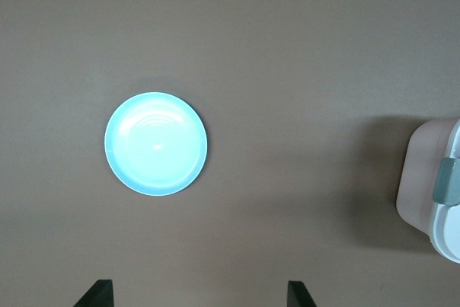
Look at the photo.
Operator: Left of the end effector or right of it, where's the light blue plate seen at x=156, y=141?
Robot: left
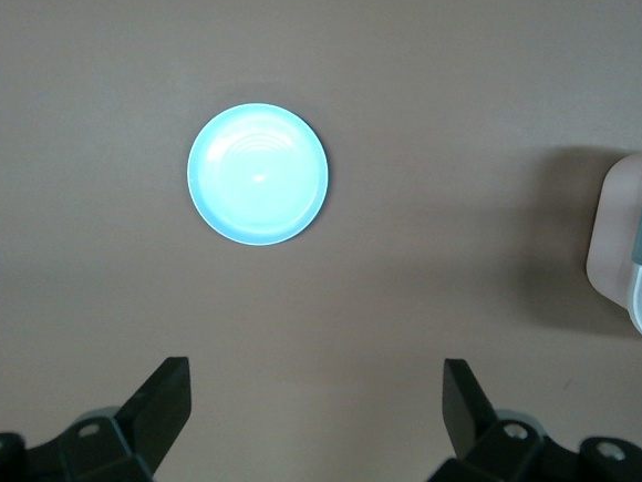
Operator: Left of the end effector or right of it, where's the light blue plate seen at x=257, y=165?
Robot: left
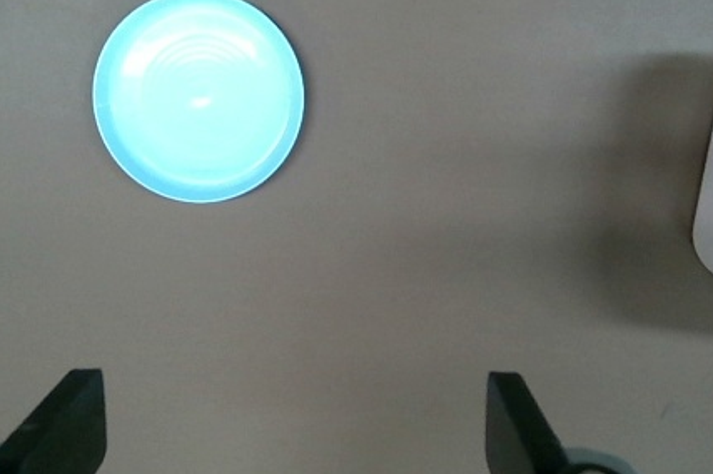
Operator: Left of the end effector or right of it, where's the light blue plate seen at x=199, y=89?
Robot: left
